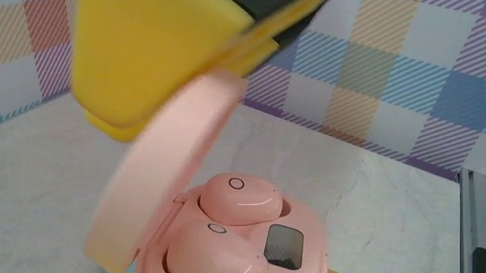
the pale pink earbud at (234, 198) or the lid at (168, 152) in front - The lid
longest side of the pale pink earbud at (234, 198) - 0.021 meters
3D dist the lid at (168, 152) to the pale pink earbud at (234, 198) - 0.032 meters
